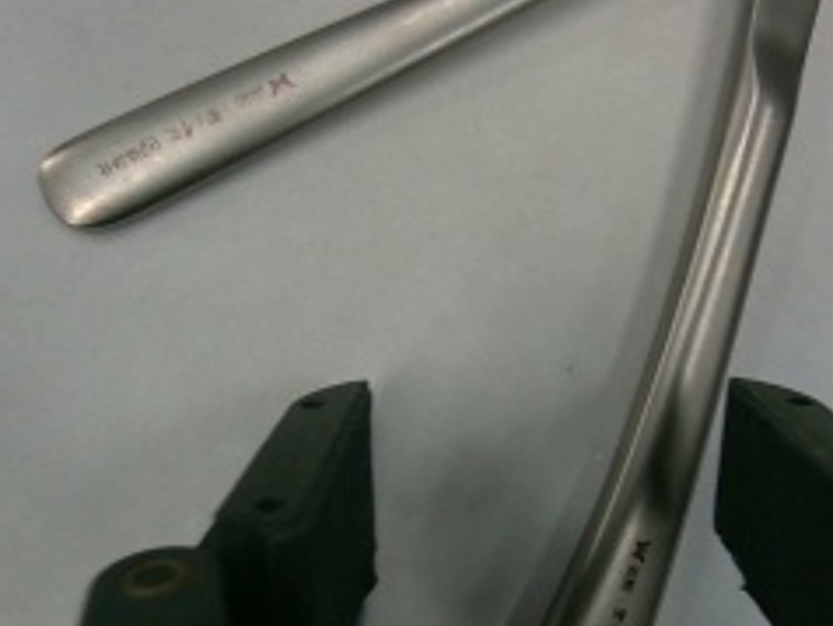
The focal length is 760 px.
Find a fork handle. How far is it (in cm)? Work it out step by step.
Position in the image: (274, 96)
Edges: (302, 40), (334, 106)
Apparent size = √((334 − 302)² + (106 − 40)²) = 73 px
True size ≈ 1.1 cm
Depth = focal length × true size ÷ apparent size = 760 × 1.1 ÷ 73 = 11.5 cm
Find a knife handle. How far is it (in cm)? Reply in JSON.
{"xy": [691, 400], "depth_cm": 11.6}
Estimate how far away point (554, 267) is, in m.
0.117
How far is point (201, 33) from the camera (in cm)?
11.0
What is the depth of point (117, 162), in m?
0.107
